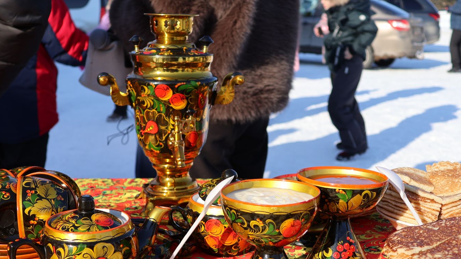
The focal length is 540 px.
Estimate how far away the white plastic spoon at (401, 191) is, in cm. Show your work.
Edge pixels: (378, 166), (422, 224)
Real size across the line of sight ≈ 19.2 cm
Apparent size = √((422 − 378)² + (224 − 166)²) = 73 px
Distance from the camera = focal length × real size ÷ apparent size = 540 × 19.2 ÷ 73 = 142.0 cm
